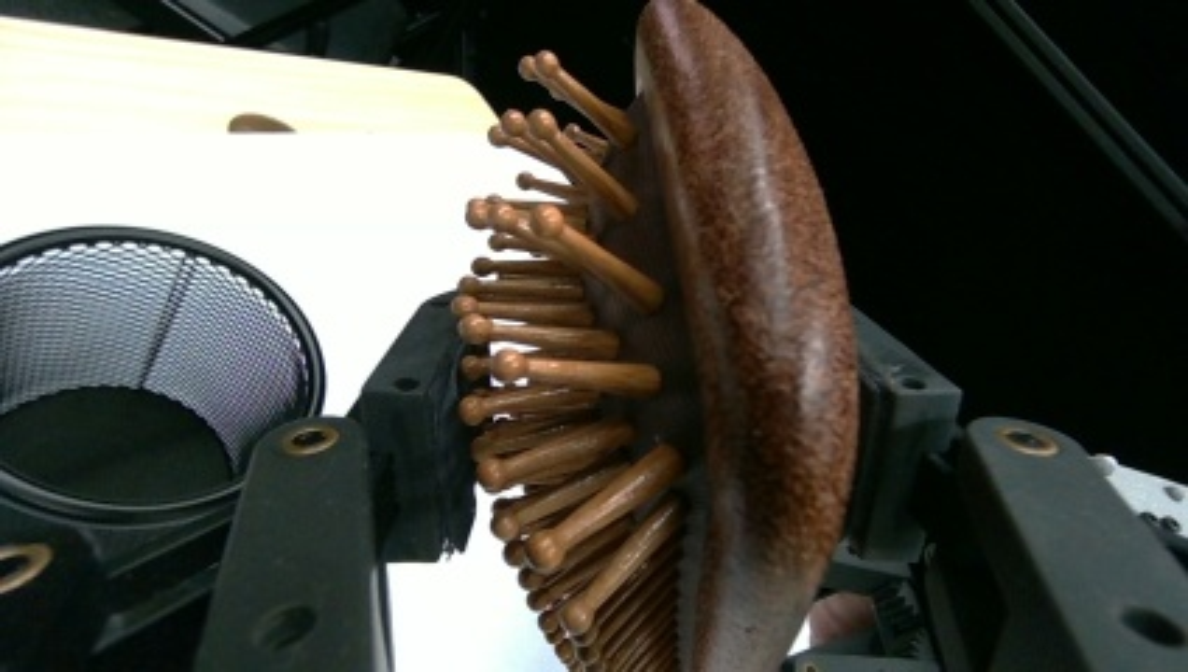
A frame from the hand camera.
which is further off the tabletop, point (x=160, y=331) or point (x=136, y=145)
point (x=160, y=331)
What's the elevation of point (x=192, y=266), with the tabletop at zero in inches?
3.8in
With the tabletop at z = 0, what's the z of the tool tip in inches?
8.4in
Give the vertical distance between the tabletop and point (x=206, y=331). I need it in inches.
2.6in
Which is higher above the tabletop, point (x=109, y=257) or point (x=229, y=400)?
point (x=109, y=257)
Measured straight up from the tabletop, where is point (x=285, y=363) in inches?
3.4in
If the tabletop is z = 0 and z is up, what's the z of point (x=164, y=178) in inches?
0.0in
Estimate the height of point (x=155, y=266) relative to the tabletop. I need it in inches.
3.6in
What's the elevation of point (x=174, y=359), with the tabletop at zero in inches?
1.6in
